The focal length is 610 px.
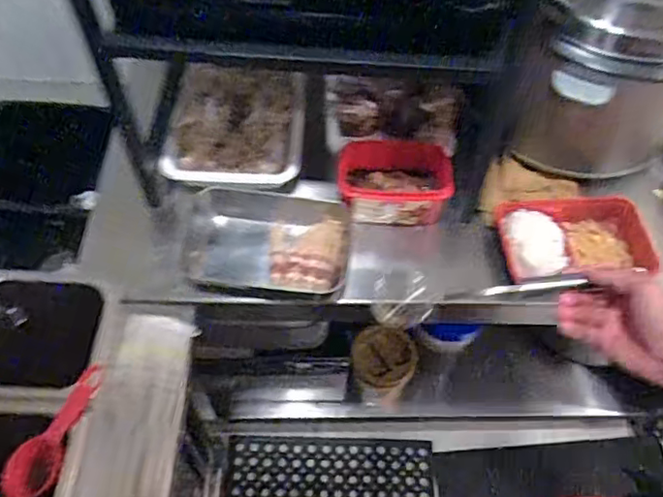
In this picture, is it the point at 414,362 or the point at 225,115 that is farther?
the point at 414,362

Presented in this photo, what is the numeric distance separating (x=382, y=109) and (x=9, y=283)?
0.58 metres

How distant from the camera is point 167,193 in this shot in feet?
3.02

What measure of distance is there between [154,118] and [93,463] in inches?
19.33

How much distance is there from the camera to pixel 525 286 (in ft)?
2.11

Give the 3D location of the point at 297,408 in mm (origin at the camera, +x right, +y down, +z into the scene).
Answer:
(-81, 380, 1449)

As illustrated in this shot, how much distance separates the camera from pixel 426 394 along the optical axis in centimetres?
149.0

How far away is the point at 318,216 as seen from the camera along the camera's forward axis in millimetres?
907

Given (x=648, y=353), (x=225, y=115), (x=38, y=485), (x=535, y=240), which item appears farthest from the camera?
(x=225, y=115)

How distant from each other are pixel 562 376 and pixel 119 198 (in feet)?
3.71

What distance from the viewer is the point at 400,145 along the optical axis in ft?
3.02

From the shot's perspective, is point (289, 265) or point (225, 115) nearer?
point (289, 265)

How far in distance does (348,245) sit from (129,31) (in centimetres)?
39.9

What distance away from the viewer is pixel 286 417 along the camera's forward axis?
4.744 ft

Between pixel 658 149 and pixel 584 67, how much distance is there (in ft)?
0.89

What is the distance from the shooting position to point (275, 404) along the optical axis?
1.44 m

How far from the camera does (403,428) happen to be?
157.1 centimetres

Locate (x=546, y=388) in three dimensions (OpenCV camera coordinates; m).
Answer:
(0.538, 0.350, 1.500)

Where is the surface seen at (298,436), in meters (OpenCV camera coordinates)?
(-0.083, 0.469, 1.522)

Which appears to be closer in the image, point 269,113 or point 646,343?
point 646,343

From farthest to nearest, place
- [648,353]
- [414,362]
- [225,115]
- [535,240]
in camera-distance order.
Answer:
[414,362] → [225,115] → [535,240] → [648,353]

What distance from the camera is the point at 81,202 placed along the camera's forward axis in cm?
154.8

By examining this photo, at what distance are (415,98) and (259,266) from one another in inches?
13.97
